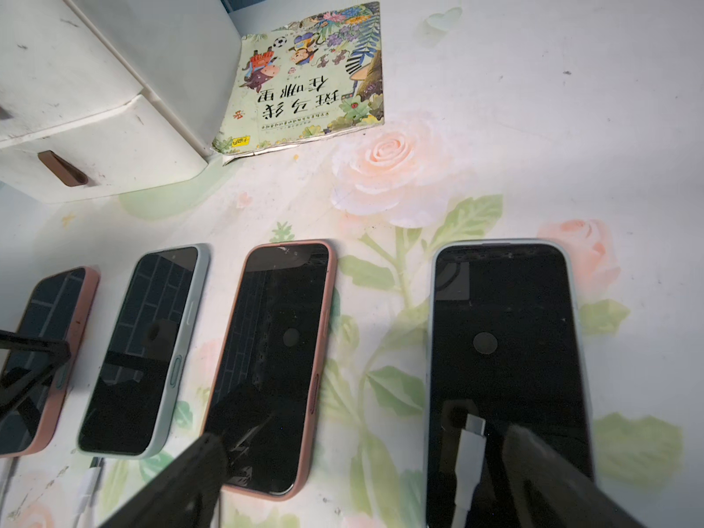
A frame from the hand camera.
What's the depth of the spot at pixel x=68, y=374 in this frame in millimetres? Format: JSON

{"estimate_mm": 248}

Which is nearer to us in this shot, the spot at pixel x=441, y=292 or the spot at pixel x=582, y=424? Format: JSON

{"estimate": "spot at pixel x=582, y=424"}

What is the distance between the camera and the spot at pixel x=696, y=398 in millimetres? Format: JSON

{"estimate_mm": 131}

